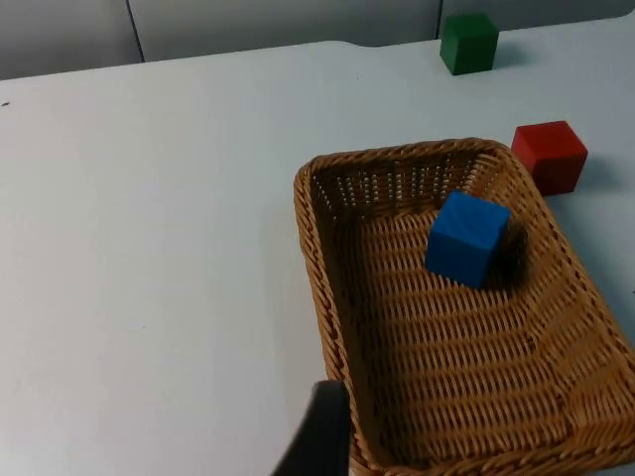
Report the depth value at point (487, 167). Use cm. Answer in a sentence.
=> Looking through the camera, point (487, 167) is about 54.5 cm away.
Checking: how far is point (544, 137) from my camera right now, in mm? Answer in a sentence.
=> The z-distance from the camera to point (544, 137) is 571 mm.
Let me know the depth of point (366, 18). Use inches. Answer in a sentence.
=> The depth of point (366, 18) is 32.5 in.
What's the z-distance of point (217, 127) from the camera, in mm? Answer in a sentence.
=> Looking through the camera, point (217, 127) is about 678 mm away.
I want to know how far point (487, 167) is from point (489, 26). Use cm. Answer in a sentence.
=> The vector from point (487, 167) to point (489, 26) has a length of 24.9 cm.
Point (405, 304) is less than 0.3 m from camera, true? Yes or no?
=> no
